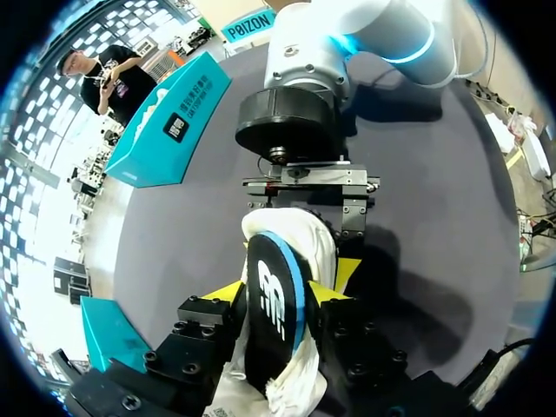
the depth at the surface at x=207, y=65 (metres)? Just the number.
0.349
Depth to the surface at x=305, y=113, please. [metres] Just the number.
0.093
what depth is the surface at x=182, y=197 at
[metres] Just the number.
0.343
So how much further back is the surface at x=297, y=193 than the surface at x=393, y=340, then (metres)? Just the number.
0.106
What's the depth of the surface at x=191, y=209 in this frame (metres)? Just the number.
0.318
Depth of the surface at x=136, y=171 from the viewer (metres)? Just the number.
0.320
